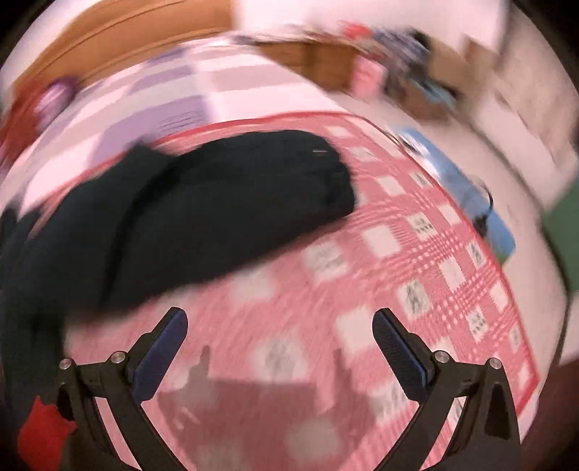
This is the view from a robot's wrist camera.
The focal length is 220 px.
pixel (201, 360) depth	148 mm
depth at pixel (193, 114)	362 mm
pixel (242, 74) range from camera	533 mm
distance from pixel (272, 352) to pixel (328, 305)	60 mm
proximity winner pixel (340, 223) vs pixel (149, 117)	pixel (340, 223)
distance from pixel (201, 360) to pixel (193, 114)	426 mm
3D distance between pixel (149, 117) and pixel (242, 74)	343 mm
